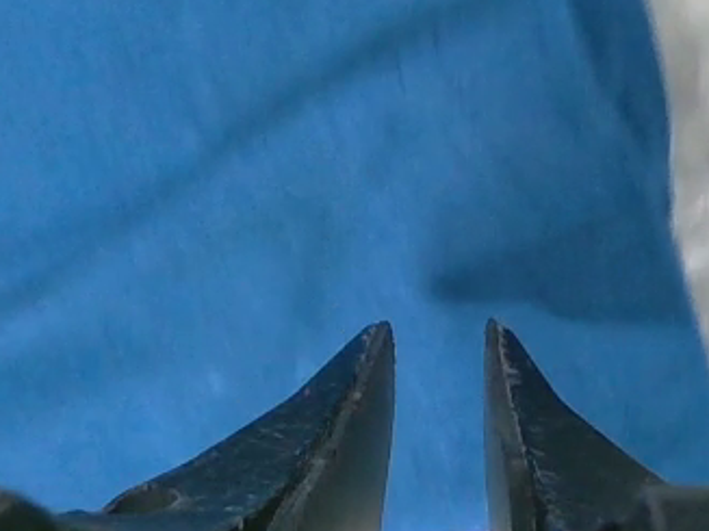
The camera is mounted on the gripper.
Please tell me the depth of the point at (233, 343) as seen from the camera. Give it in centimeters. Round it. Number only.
19

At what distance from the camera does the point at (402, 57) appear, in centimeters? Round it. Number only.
15

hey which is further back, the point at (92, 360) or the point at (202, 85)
point at (92, 360)

